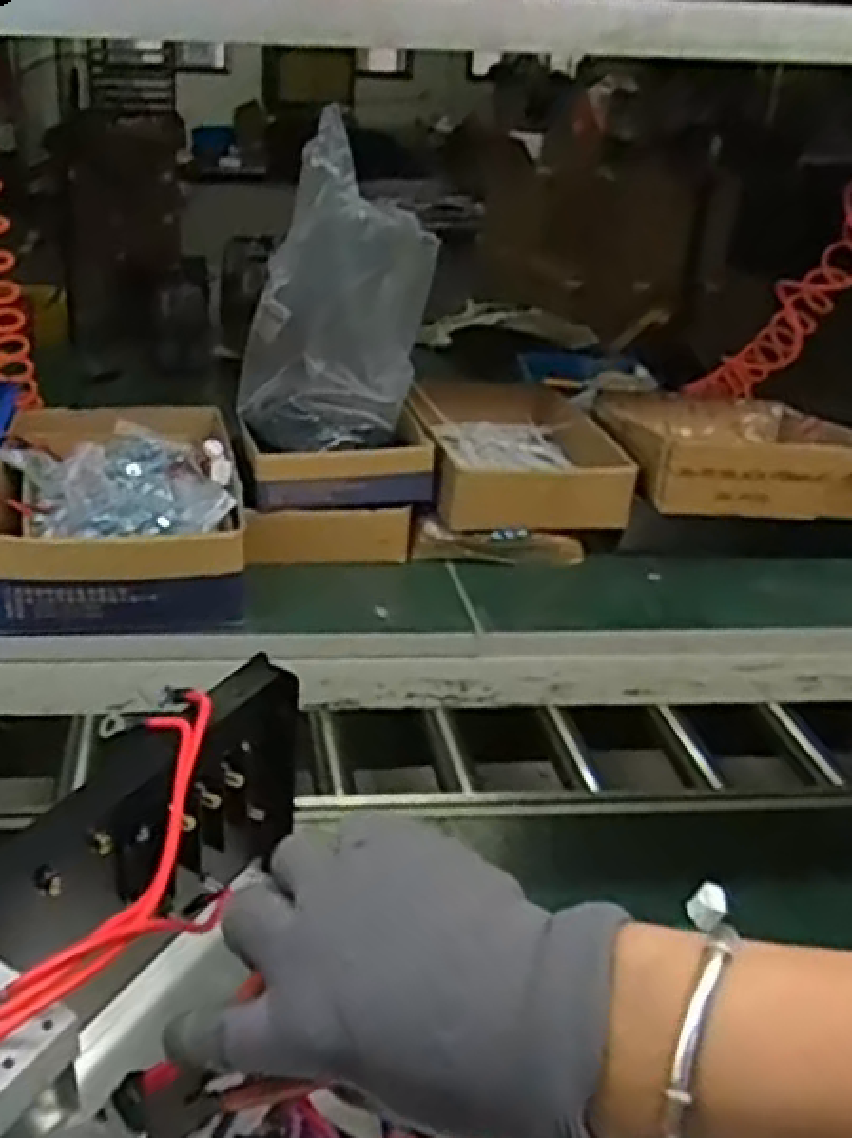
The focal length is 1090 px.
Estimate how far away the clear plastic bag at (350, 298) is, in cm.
83.8
